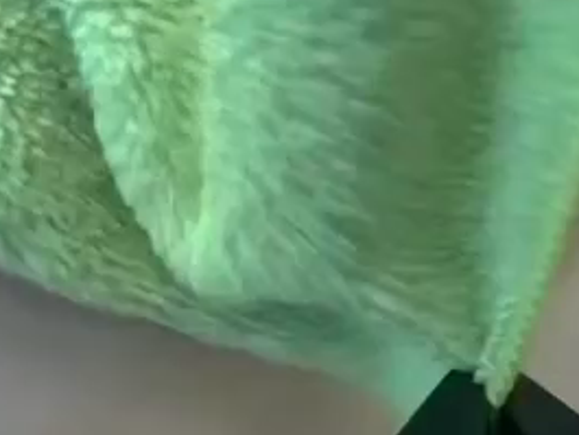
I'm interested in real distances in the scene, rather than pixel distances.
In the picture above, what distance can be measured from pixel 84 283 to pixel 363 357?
4.7 centimetres

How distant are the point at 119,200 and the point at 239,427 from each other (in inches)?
1.65

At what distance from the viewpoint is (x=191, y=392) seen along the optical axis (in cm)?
12.0

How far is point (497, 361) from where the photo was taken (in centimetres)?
10.0

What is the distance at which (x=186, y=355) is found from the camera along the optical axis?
12.1 centimetres

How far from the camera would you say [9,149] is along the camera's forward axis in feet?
0.374

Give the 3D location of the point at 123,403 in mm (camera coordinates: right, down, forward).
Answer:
(-26, 29, 117)

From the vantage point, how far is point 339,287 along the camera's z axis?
115 mm

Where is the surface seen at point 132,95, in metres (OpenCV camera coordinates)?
(-0.023, -0.018, 0.115)

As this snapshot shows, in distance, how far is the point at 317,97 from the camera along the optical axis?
0.357ft

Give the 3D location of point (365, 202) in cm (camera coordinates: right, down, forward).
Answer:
(1.2, -0.2, 11.3)

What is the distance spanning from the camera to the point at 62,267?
11.5 centimetres

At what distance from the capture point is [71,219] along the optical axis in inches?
4.58

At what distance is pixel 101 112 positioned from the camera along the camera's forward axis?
116 millimetres

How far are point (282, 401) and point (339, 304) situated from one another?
0.070ft

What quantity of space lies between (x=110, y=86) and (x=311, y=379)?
0.058m

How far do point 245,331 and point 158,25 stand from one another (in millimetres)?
50
